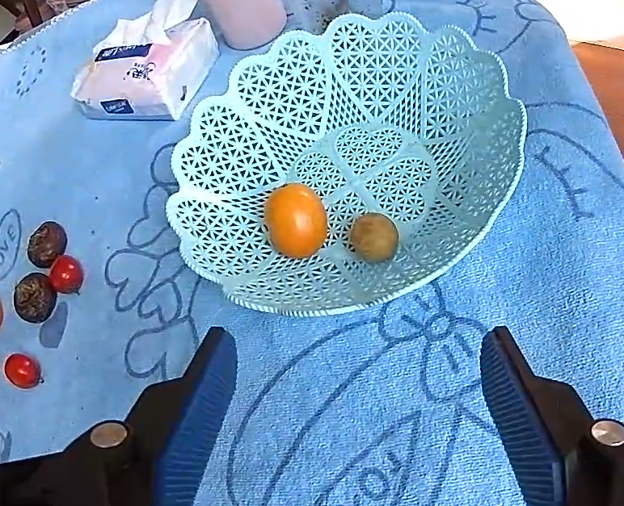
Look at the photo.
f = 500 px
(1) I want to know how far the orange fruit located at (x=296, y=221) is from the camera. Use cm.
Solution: Approximately 28.4 cm
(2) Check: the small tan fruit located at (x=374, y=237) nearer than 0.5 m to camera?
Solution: Yes
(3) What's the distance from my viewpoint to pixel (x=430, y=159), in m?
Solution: Approximately 0.309 m
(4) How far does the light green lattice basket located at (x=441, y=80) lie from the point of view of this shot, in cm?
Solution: Approximately 30.3 cm
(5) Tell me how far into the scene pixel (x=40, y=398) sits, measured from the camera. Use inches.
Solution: Approximately 12.5 in
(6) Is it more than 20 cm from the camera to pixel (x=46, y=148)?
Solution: Yes
